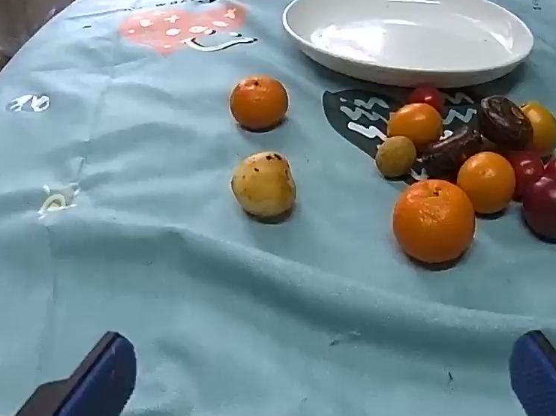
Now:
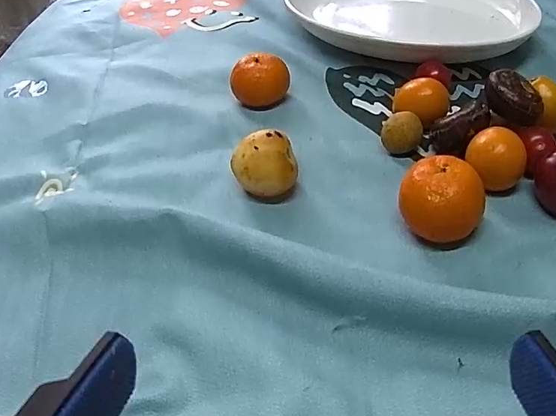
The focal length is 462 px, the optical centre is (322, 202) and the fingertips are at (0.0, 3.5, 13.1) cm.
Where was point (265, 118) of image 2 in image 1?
[264, 140]
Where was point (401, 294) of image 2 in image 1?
[395, 311]
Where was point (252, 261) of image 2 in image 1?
[251, 278]
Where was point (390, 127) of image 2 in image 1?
[385, 151]
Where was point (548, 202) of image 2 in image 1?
[536, 224]
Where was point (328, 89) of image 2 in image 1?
[324, 112]
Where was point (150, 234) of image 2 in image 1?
[152, 251]
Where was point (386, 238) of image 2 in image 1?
[380, 257]
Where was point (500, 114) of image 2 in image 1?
[491, 139]
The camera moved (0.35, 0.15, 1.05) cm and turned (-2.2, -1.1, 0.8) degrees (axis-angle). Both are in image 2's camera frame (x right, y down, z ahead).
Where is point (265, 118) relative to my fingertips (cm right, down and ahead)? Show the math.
In image 1: (264, 140)
Lens distortion: small
Corrected for the turn = (264, 140) rotated by (2.2, 1.1, -0.8) degrees = (272, 123)
Parallax in x = 272 - 265 = 7 px, too small to triangulate
Estimated depth ≈ 32.8 cm
Right of the camera = (x - centre x) · depth / focal length = (265 - 322) · 32.8 / 462 = -4.0 cm
Down from the camera = (y - centre y) · depth / focal length = (118 - 202) · 32.8 / 462 = -6.0 cm
From the fingertips = (right, down, depth) - fingertips = (-4.0, -6.0, 32.8) - (0.0, 3.5, 13.1) = (-4.0, -9.5, 19.7) cm
Between the fingers? no
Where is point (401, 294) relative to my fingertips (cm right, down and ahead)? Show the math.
In image 1: (395, 311)
Lens distortion: small
Corrected for the turn = (395, 311) rotated by (2.2, 1.1, -0.8) degrees = (405, 292)
Parallax in x = 405 - 401 = 4 px, too small to triangulate
Estimated depth ≈ 20.0 cm
Right of the camera = (x - centre x) · depth / focal length = (401 - 322) · 20.0 / 462 = 3.4 cm
Down from the camera = (y - centre y) · depth / focal length = (294 - 202) · 20.0 / 462 = 4.0 cm
From the fingertips = (right, down, depth) - fingertips = (3.4, 4.0, 20.0) - (0.0, 3.5, 13.1) = (3.4, 0.5, 6.9) cm
Between the fingers? no
